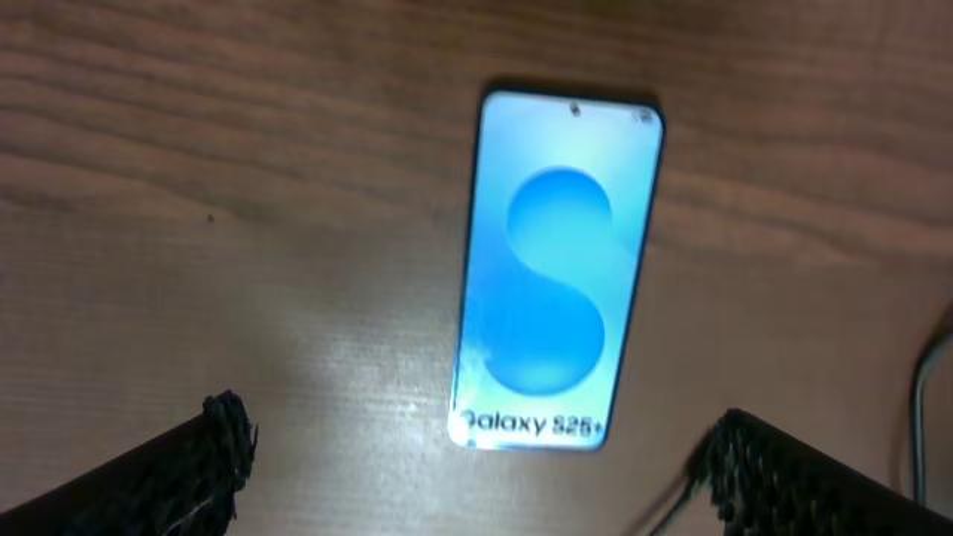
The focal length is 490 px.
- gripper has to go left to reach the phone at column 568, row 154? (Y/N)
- N.
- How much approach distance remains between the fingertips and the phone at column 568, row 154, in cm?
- Roughly 11.9cm.
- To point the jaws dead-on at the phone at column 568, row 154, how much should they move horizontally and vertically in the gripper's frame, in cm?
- 3.5cm right; 2.9cm up.
